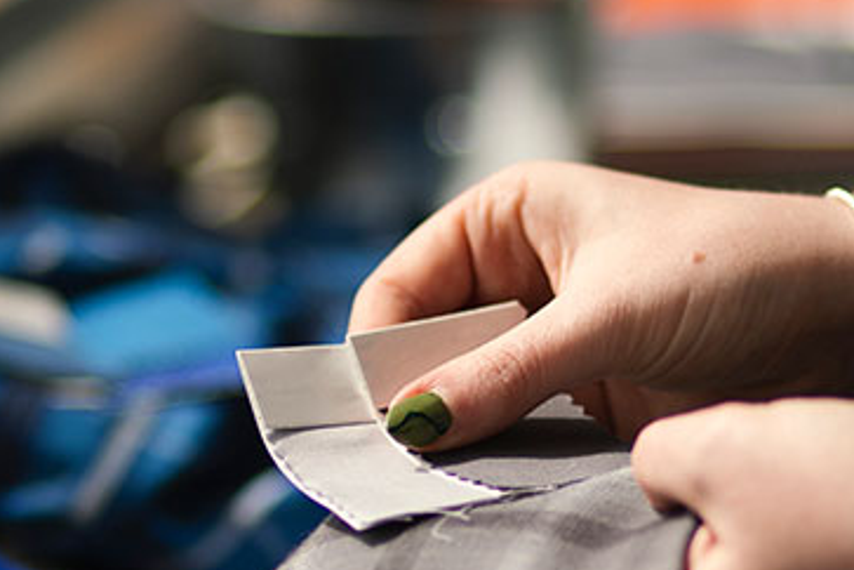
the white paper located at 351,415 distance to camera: 97 centimetres
